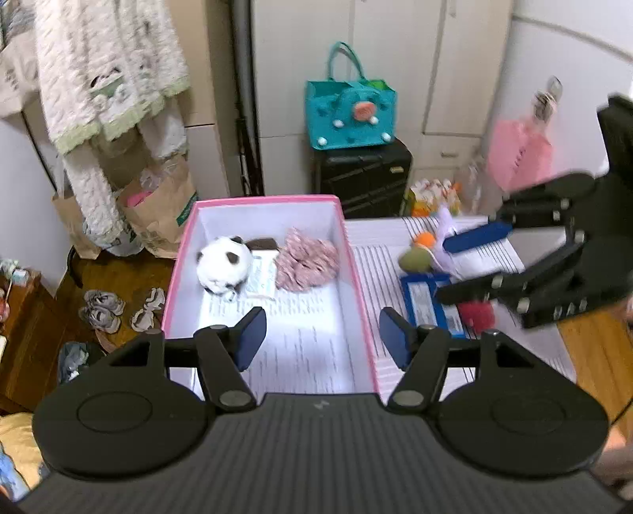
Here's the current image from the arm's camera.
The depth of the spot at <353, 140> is 926 mm.
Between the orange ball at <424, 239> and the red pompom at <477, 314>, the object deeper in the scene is the orange ball.
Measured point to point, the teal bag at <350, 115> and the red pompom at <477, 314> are 716 mm apart.
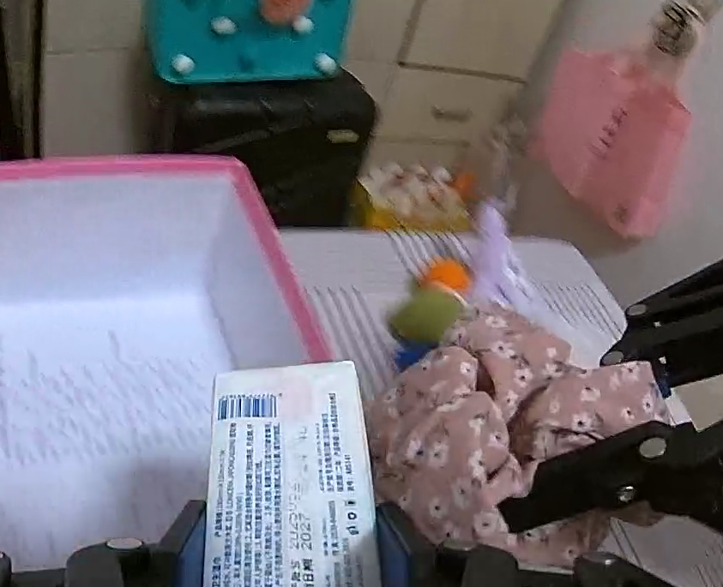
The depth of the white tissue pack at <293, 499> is 143 mm.
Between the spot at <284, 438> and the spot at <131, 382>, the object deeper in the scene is the spot at <131, 382>.
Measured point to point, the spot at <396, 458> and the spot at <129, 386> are 236 mm apart.
